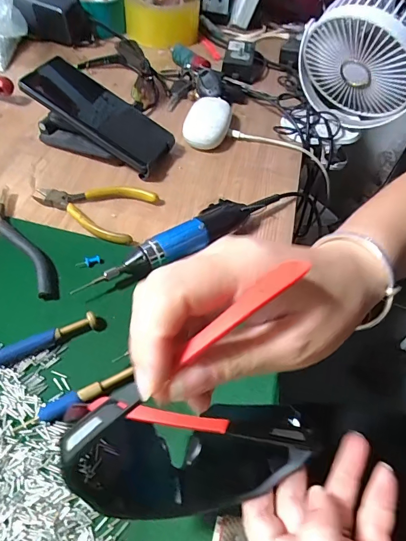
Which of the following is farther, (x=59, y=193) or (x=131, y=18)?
(x=131, y=18)

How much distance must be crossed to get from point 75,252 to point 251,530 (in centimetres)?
27.2

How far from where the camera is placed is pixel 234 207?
15.37 inches

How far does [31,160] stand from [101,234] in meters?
0.156

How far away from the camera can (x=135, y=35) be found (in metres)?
0.686

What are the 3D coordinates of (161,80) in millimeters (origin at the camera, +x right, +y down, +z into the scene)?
(-61, -284, 575)

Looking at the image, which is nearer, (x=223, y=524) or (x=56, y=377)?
(x=223, y=524)

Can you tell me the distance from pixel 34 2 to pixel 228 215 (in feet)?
1.652

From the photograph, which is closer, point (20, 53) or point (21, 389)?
point (21, 389)

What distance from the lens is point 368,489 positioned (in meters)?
0.216

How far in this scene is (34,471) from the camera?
0.259m

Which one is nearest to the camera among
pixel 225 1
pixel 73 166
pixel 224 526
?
pixel 224 526

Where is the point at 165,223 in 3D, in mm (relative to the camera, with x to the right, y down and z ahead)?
(-40, -50, 413)

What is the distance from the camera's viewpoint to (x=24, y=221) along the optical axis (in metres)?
0.395

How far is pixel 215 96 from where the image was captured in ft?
1.784

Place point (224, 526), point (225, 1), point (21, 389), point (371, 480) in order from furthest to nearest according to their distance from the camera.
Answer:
point (225, 1) > point (21, 389) > point (224, 526) > point (371, 480)

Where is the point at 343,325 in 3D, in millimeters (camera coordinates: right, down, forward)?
(60, 24, 165)

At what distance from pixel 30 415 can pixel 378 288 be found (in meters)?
0.250

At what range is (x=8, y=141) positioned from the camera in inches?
18.89

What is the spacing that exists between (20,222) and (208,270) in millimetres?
323

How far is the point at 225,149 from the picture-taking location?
498 mm

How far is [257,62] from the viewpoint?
64.4cm

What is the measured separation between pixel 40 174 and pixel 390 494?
1.438 ft
